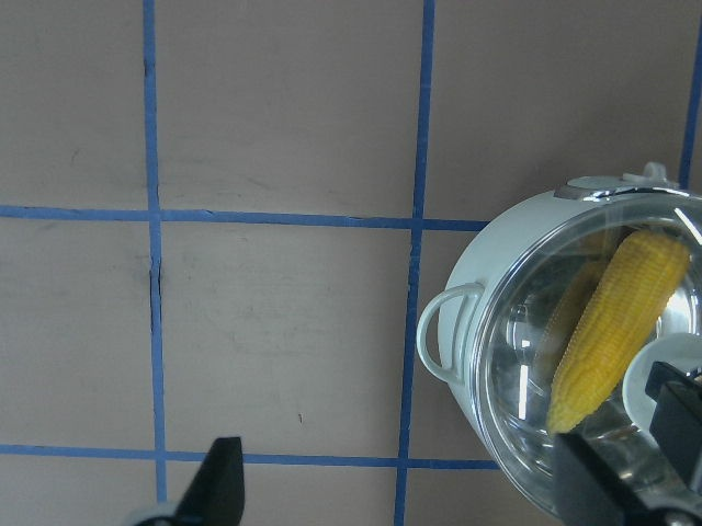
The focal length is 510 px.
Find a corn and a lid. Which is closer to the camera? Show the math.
Corn: at (647, 269), depth ~ 38.1 cm
Lid: at (530, 318), depth ~ 44.8 cm
Depths: 38.1 < 44.8
Closer: corn
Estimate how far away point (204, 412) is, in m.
0.493
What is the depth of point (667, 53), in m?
0.443
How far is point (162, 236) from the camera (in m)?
0.467
